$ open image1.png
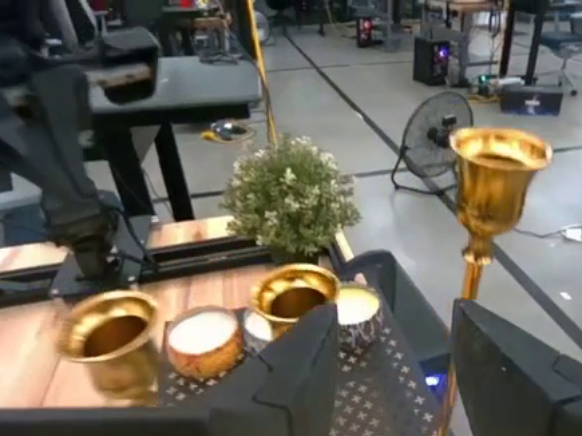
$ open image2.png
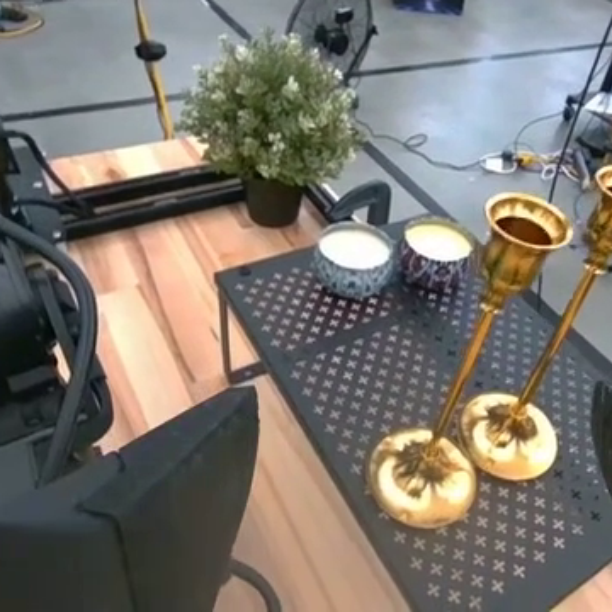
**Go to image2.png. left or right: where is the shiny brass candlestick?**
right

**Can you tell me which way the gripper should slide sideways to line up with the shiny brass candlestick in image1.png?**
left

